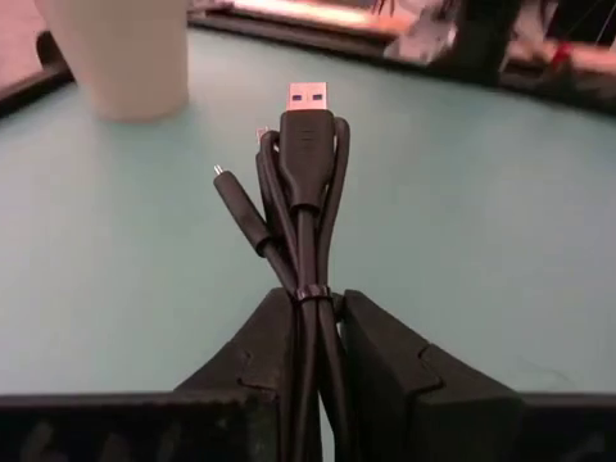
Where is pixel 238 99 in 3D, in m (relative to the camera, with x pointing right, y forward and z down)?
(-0.067, 0.392, -0.125)

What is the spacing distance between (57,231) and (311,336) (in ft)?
0.775

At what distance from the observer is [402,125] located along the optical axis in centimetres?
36.3

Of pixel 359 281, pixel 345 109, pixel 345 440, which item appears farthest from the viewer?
pixel 345 109

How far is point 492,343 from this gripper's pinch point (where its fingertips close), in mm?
137

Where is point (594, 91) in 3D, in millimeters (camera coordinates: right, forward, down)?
(263, 399, -128)

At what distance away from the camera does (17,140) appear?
33.6 centimetres

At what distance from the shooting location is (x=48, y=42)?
440 mm

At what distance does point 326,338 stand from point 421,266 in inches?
6.52

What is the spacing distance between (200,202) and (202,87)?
180mm

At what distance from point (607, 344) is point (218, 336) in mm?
191

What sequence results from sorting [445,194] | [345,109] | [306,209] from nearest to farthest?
[306,209]
[445,194]
[345,109]

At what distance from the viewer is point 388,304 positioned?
224 mm

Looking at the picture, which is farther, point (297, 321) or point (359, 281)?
point (359, 281)

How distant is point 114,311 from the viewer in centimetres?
21.6

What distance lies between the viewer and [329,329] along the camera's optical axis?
0.302 ft

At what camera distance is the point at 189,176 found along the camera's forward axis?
0.995 ft

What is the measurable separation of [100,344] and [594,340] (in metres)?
0.245

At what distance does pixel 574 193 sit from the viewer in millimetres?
297

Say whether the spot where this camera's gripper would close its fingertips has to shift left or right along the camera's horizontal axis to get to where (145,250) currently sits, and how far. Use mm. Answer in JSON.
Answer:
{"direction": "left", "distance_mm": 102}

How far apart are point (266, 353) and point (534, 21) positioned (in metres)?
0.500

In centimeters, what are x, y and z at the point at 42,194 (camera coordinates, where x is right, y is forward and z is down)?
(-19.1, 28.5, -2.6)

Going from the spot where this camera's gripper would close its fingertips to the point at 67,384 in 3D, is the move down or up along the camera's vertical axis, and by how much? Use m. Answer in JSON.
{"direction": "down", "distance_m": 0.052}

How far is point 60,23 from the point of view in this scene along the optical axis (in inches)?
12.24

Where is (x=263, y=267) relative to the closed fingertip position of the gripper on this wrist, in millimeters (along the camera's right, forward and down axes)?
(-29, 131, 1)

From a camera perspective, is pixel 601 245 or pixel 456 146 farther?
pixel 456 146

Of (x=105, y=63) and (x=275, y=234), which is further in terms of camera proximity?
(x=105, y=63)
